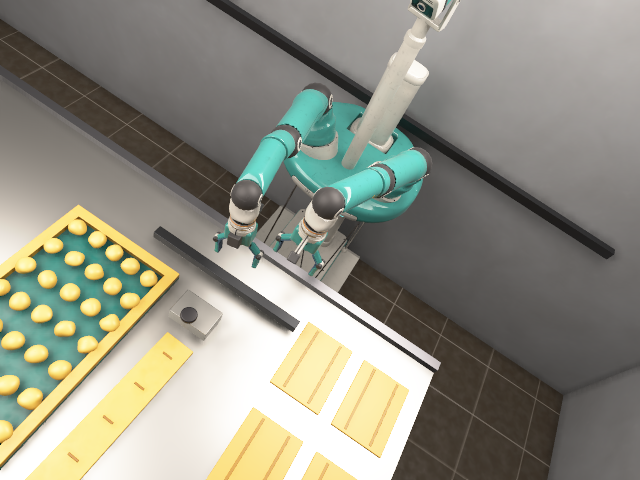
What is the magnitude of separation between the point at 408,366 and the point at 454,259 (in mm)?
1017

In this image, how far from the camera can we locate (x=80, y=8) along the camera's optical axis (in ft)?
8.089

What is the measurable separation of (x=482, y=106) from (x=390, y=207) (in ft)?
1.746

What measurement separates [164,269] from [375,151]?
892mm

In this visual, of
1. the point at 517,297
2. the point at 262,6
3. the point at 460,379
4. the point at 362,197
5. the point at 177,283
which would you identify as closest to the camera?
the point at 362,197

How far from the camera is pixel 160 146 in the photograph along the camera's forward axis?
2.706 m

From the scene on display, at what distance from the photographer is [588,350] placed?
91.87 inches

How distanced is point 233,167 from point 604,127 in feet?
5.947

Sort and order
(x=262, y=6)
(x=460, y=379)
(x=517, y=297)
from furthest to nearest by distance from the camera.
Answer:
(x=460, y=379), (x=517, y=297), (x=262, y=6)

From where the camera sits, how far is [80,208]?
1.384m

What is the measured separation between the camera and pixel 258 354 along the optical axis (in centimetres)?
134.6

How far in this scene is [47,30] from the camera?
2709 millimetres

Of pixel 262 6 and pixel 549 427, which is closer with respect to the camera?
pixel 262 6

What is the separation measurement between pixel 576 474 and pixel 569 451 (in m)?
0.148

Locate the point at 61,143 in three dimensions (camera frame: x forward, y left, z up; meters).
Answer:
(1.517, 0.814, 0.304)

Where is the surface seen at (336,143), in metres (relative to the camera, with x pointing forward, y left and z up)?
(1.699, -0.058, 0.340)

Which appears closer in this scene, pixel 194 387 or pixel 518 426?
pixel 194 387

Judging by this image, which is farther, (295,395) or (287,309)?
(287,309)

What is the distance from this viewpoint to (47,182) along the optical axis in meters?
1.430

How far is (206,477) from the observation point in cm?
114.5

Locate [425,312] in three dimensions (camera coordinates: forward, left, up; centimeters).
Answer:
(265.3, -58.1, -40.0)

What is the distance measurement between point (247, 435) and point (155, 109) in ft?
6.797

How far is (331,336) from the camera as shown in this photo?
1.445m
